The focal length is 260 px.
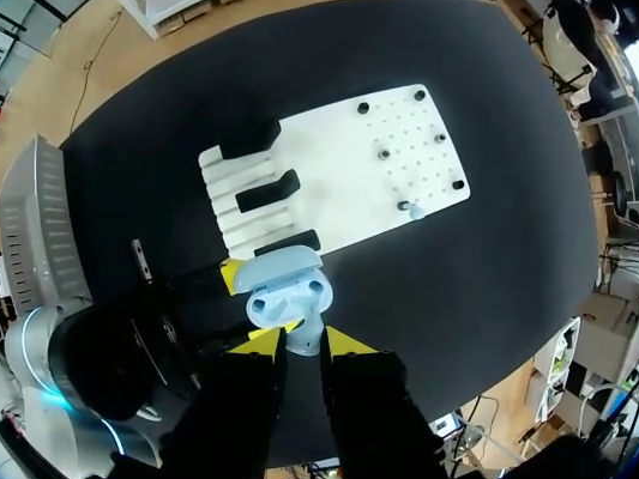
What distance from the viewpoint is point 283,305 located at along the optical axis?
0.129 meters

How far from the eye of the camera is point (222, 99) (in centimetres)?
26.3

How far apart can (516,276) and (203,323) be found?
434 mm

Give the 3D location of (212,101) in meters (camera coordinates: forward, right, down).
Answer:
(0.262, -0.132, -0.173)

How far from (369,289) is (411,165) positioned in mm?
149

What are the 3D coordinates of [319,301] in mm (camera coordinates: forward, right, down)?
(127, 0, 32)

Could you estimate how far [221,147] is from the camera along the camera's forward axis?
237 mm

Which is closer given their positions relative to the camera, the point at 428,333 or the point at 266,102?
the point at 266,102

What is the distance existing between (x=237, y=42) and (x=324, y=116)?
0.583 feet

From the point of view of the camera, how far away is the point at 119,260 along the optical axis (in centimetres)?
26.8

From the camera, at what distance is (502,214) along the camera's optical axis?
0.282m

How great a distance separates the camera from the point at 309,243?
0.776 ft

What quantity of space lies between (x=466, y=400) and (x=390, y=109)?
17.51 inches

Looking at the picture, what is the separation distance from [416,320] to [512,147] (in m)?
0.288

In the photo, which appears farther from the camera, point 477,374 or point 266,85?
point 477,374

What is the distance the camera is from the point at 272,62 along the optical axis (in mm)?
262

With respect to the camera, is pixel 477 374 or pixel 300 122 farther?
pixel 477 374

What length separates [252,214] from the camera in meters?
0.265

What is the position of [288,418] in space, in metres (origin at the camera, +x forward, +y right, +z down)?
(0.286, -0.042, 0.249)

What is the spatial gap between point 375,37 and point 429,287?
0.343 m

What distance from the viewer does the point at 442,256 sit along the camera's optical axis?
28.2 cm
